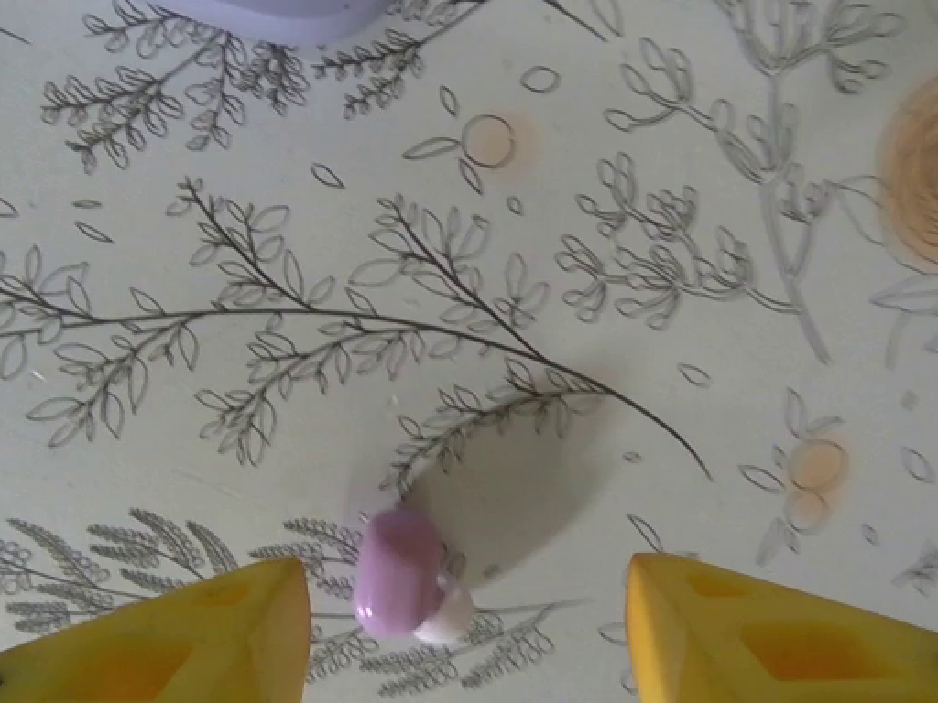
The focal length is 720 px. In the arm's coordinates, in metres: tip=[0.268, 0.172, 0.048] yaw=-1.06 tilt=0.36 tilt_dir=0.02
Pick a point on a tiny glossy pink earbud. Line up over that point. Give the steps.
Tiny glossy pink earbud: at (405, 595)
Going straight down, the gripper lands at: (431, 493)
Gap right in the image ≈ -0.007 m
Gap up in the image ≈ -0.012 m
Image right, in the arm's axes = (cos(yaw), sin(yaw)) = (cos(-1.06), sin(-1.06)) = (0.489, -0.872)
Image up, in the arm's axes = (-sin(yaw), cos(yaw)) = (0.872, 0.489)
Move = gap right · image right + gap up · image up = -0.007 · (0.489, -0.872) + (-0.012) · (0.872, 0.489) = (-0.014, 0.000) m
New position = tip + move = (0.268, 0.172) + (-0.014, 0.000) = (0.254, 0.172) m
Distance to move = √((-0.014)² + 0.000²) = 0.014 m
Lined up before the move (within 0.02 m)? 0.014 < 0.02, so yes
